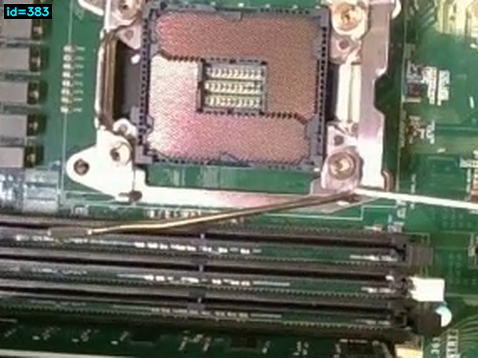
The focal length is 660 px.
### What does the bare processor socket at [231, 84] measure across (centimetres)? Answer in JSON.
{"value_cm": 5.8}

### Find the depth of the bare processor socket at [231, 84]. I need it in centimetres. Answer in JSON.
{"value_cm": 21.0}

